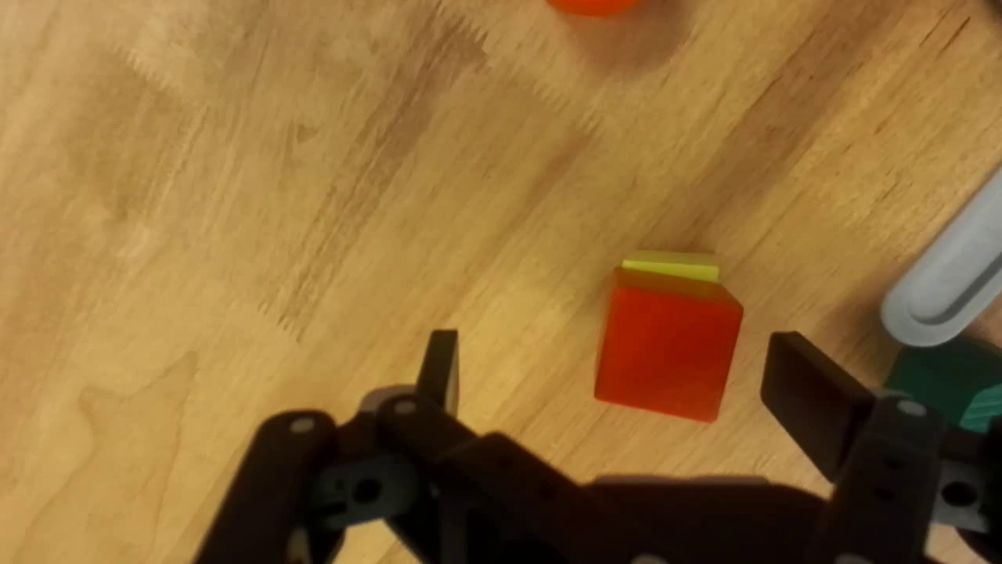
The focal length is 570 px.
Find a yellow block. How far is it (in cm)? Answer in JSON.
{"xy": [686, 265], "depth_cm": 17.2}
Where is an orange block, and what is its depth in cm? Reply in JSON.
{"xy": [673, 323], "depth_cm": 15.1}
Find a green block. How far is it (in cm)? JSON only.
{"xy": [948, 374], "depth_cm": 16.9}
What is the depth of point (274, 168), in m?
0.21
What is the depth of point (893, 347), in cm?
19.2
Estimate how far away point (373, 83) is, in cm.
20.3
